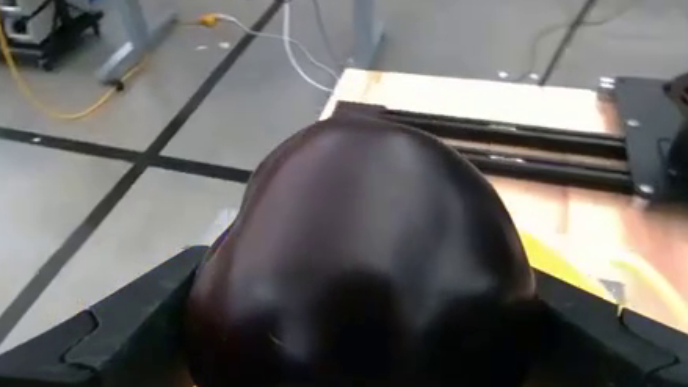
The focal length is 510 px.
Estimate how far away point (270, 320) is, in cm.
7.2
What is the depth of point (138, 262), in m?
1.65
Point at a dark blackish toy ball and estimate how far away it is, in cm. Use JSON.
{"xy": [361, 312], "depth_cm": 6.9}
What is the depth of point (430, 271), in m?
0.07
